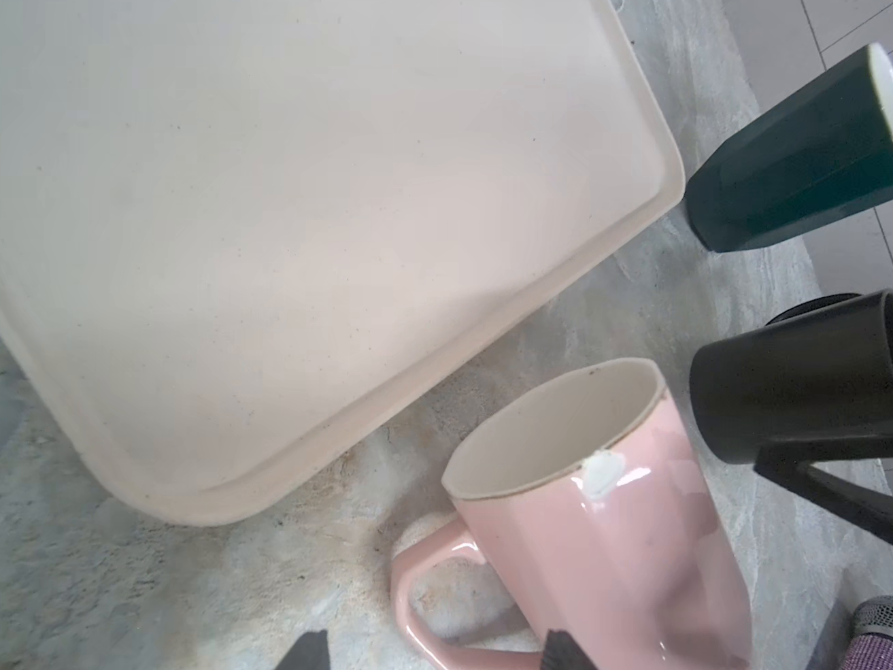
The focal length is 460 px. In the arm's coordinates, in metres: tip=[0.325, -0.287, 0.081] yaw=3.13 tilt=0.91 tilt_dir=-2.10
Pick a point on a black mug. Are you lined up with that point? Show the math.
Black mug: at (832, 368)
Spot straight below the gripper: (328, 603)
Error right in the image ~ 0.239 m
Error up in the image ~ 0.096 m
Image right, in the arm's axes = (cos(yaw), sin(yaw)) = (cos(3.13), sin(3.13)) = (-1.000, 0.012)
Image up, in the arm's axes = (-sin(yaw), cos(yaw)) = (-0.012, -1.000)
Move = error right * image right + error up * image up = 0.239 * (-1.000, 0.012) + 0.096 * (-0.012, -1.000) = (-0.240, -0.093) m
Goal = tip + move = (0.325, -0.287) + (-0.240, -0.093) = (0.085, -0.380) m
Length of the move = sqrt((-0.240)**2 + (-0.093)**2) = 0.257 m
Lined up (within 0.02 m)? 0.257 >= 0.02, so no
